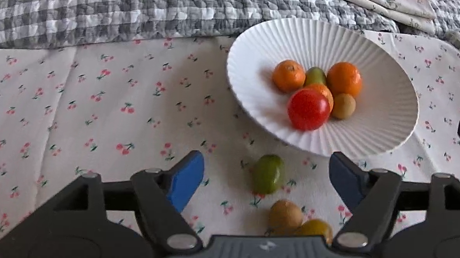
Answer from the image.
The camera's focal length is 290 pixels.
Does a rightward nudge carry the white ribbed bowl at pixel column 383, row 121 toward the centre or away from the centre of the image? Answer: away from the centre
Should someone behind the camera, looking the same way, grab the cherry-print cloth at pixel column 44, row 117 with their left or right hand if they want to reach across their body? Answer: right
